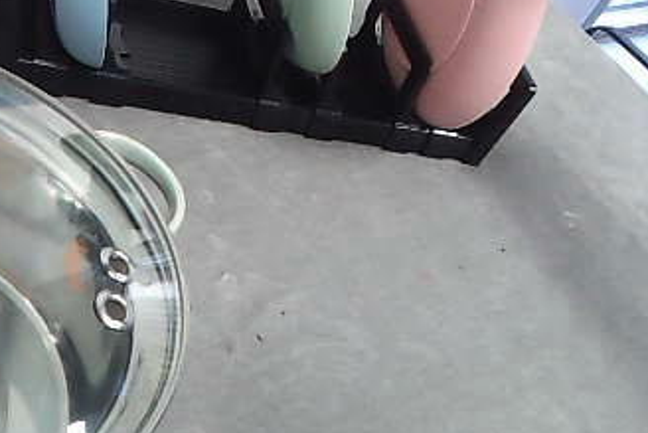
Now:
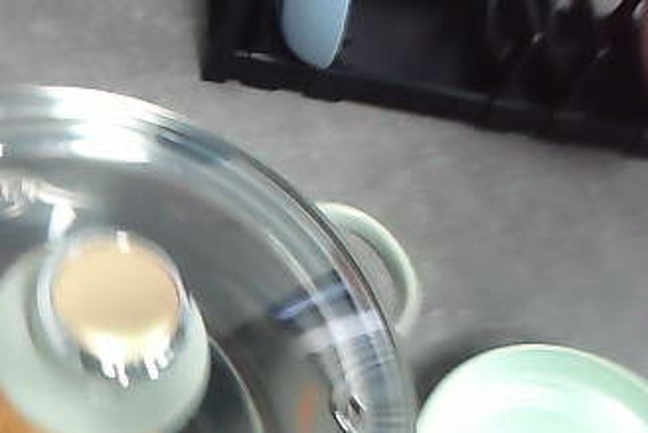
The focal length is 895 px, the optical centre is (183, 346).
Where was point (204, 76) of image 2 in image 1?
out of view
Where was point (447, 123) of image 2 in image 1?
[223, 124]
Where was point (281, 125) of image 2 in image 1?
hidden
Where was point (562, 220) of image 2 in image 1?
[333, 200]
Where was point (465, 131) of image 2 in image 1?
[239, 130]
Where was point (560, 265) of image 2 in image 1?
[335, 236]
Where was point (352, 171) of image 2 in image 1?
hidden
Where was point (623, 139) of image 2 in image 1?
[377, 134]
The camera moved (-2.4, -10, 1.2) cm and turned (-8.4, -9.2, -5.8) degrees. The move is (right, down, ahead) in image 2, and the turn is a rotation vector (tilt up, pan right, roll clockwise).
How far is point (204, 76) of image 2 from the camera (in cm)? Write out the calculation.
In image 1: out of view, so can't triangulate
Depth by eye ≈ 57.8 cm
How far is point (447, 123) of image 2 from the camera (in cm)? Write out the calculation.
In image 1: (223, 124)
Lens distortion: small
Corrected for the turn = (223, 124) rotated by (8.4, 9.2, 5.8) degrees = (406, -15)
Parallax in y = -15 − 123 = -138 px
Pixels from centre = -15 − 346 = -361 px
Depth = (focal length × move down − pixels from centre × move ahead) / parallax = (895 × (-10) − (-361) × 1.2) / (-138) = (-8950 − (-433.2)) / (-138) = -8516.8 / (-138) = 61.7 cm
